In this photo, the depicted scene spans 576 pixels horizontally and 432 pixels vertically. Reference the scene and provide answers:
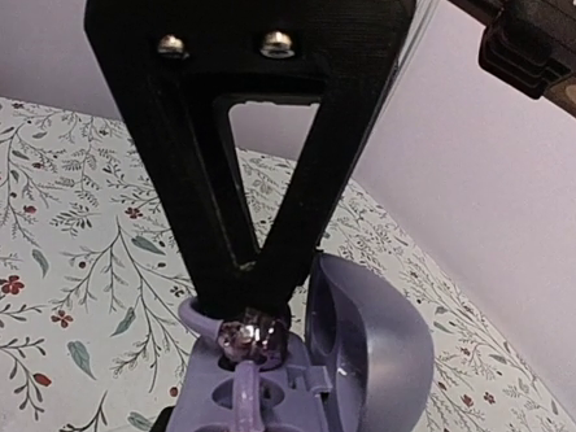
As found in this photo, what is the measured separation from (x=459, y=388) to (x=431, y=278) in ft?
0.705

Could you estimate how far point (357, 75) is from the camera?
76 millimetres

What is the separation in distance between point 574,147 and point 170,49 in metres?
0.615

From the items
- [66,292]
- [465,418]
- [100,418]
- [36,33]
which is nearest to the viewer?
[100,418]

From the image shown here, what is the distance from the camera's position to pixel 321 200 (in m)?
0.087

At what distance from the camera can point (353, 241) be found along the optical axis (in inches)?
23.07

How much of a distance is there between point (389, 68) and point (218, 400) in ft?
0.219

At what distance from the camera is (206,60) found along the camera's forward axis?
0.271ft

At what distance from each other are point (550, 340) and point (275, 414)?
587 millimetres

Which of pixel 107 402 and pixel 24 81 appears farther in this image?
pixel 24 81

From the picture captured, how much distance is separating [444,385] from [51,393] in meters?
0.348

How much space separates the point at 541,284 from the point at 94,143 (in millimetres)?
615

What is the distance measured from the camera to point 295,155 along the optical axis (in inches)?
32.70

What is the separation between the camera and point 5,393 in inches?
7.86

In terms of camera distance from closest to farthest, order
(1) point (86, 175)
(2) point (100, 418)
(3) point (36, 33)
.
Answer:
(2) point (100, 418) → (1) point (86, 175) → (3) point (36, 33)

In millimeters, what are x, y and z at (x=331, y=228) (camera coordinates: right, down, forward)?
(58, 17, 595)

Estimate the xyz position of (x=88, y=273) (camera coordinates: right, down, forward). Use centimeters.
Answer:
(-15.3, 4.5, 31.6)

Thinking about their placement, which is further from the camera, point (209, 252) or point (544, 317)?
point (544, 317)

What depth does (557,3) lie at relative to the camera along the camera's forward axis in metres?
0.076

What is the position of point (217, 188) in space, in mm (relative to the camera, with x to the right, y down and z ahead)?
(-16, -6, 97)

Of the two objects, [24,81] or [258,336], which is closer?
[258,336]

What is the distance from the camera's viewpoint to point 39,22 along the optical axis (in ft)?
1.665

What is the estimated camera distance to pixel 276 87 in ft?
0.323
